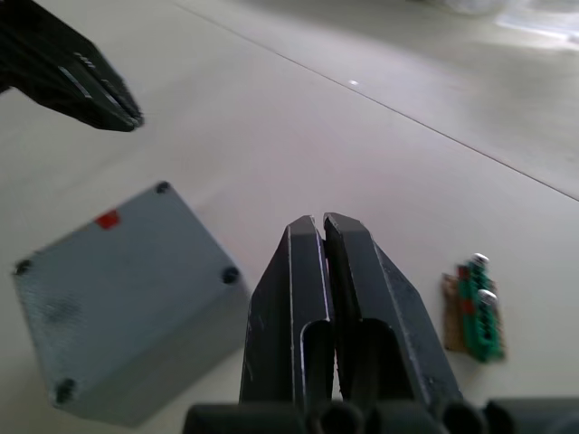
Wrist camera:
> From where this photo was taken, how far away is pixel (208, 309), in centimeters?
13.2 centimeters.
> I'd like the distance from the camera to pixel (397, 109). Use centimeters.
28.3 centimeters.
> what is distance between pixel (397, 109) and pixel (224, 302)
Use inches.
8.6 inches.
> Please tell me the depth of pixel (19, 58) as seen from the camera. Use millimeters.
135 millimeters.
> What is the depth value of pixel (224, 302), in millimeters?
136 millimeters.
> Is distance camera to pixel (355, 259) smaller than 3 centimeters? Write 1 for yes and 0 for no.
0
